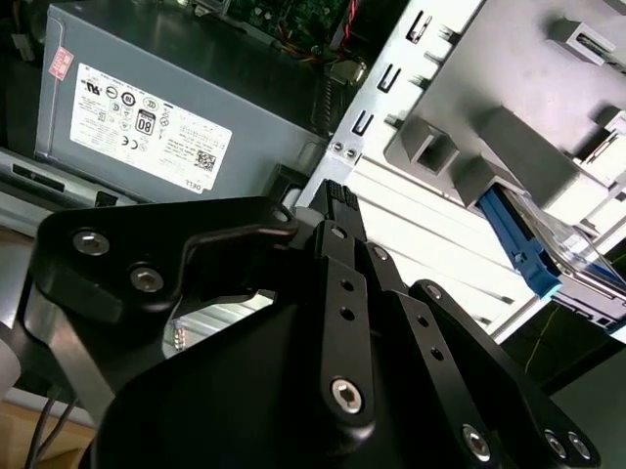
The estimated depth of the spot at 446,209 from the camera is 39.7 cm.
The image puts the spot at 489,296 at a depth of 45.8 cm.
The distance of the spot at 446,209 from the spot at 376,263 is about 30.3 cm.
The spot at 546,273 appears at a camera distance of 23.9 cm.
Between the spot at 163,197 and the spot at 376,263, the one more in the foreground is the spot at 376,263.
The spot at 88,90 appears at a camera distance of 18.8 cm.
